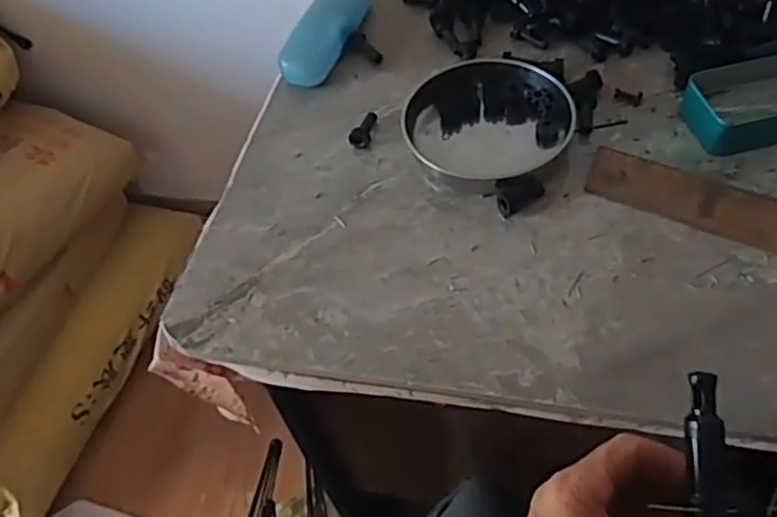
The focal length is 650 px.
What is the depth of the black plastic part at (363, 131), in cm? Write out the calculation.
Edge pixels: (370, 112), (358, 150)
True span ≈ 3.5 cm
Span in pixels = √((370 - 358)² + (150 - 112)²) = 40 px
Distance = focal length × true span / span in pixels = 650 × 3.5 / 40 = 56.9 cm
